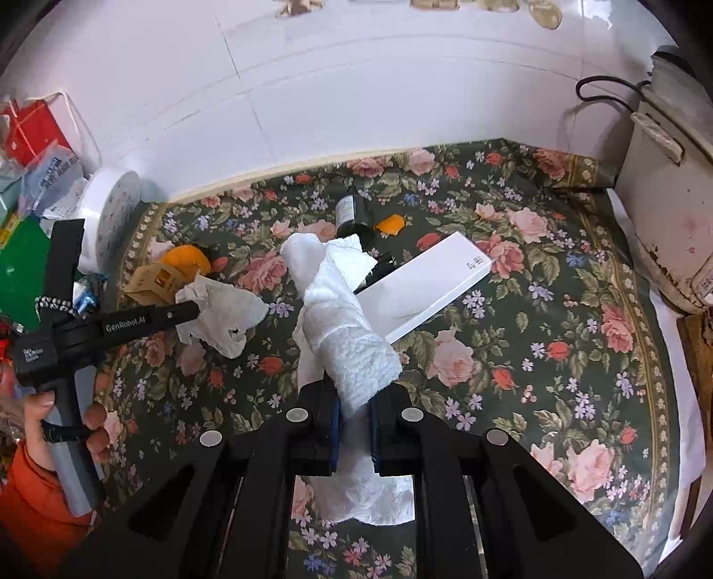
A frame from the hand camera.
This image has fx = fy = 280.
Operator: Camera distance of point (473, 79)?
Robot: around 21.6 cm
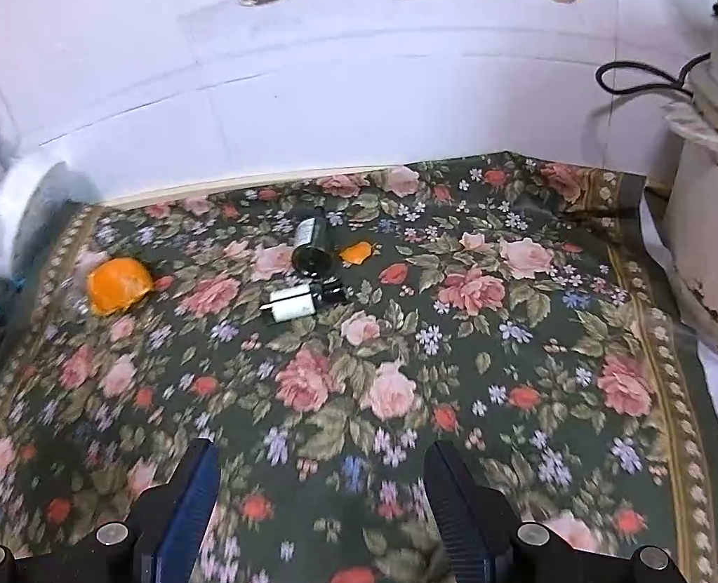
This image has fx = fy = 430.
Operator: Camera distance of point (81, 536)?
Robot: around 24.6 cm
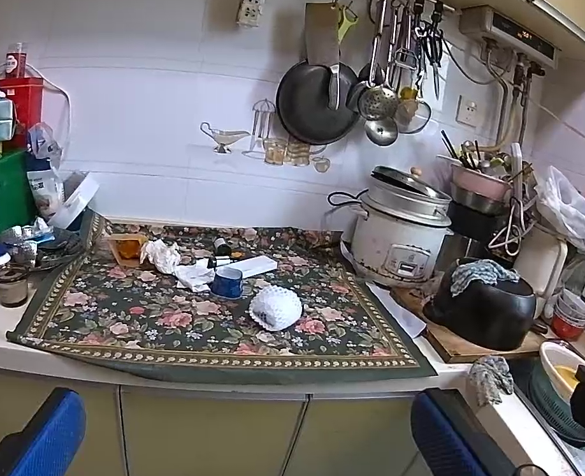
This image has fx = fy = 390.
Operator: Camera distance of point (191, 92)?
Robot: around 92.2 cm
